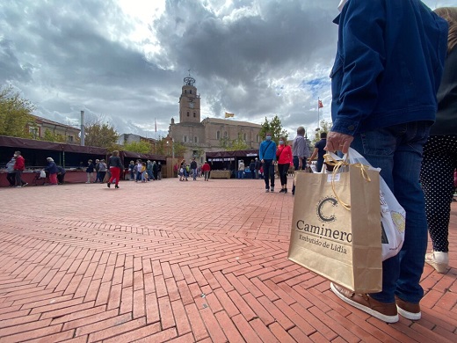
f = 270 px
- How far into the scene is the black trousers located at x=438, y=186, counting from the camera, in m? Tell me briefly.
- It's about 1.42 m away.
